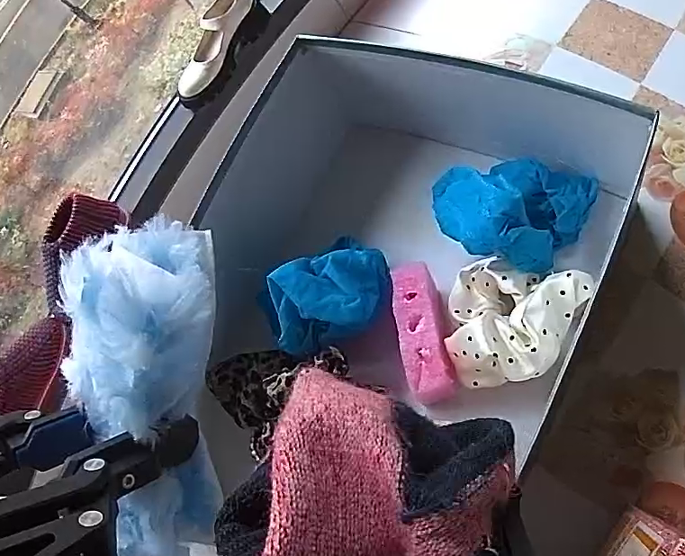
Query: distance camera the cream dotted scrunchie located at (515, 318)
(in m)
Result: 0.250
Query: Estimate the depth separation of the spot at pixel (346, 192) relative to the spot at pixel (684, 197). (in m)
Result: 0.084
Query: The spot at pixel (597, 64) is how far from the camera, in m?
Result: 0.332
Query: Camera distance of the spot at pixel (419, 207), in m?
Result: 0.345
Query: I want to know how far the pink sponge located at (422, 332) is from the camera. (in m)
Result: 0.275
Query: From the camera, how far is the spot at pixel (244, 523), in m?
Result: 0.090
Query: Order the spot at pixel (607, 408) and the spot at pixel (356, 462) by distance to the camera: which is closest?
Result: spot at pixel (356, 462)
